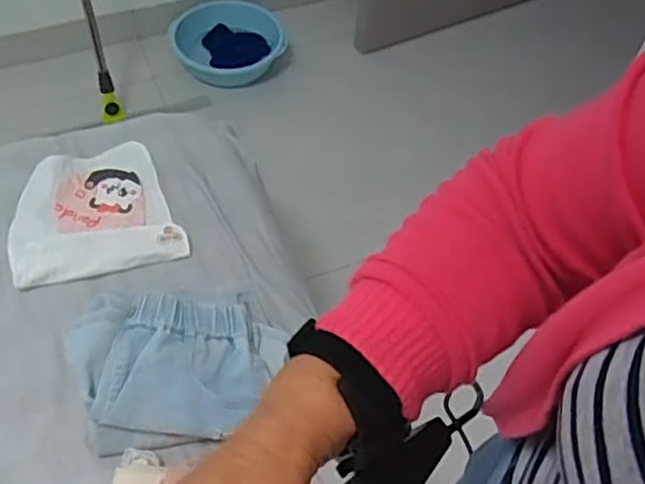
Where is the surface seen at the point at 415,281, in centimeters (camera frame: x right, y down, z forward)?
(4.8, 2.0, 35.4)

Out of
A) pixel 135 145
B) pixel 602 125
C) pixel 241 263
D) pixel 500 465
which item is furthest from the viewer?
pixel 135 145

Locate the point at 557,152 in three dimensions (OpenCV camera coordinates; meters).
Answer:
(0.122, -0.046, 0.358)

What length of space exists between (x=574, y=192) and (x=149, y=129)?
0.844 metres

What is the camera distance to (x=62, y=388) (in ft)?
2.640

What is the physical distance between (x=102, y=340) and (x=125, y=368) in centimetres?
4.7

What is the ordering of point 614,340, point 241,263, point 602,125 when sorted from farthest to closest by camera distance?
point 241,263 > point 602,125 > point 614,340

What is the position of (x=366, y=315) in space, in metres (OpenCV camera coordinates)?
(0.023, 0.038, 0.353)

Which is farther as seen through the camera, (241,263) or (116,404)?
(241,263)

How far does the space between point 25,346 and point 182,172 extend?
13.12 inches

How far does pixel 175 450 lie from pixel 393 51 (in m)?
1.831

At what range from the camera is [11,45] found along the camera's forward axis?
1.658 metres

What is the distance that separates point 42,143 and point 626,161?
35.98 inches

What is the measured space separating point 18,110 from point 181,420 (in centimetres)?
134.0

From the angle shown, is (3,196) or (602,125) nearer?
(602,125)

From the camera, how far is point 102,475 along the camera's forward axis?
2.466 feet

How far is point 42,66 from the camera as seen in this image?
5.597 feet

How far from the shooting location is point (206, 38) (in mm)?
2057

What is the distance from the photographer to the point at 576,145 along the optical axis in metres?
0.347

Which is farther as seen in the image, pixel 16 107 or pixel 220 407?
pixel 16 107

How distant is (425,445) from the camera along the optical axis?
374mm

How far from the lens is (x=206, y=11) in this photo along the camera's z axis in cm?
201.2

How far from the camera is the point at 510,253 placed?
0.352m
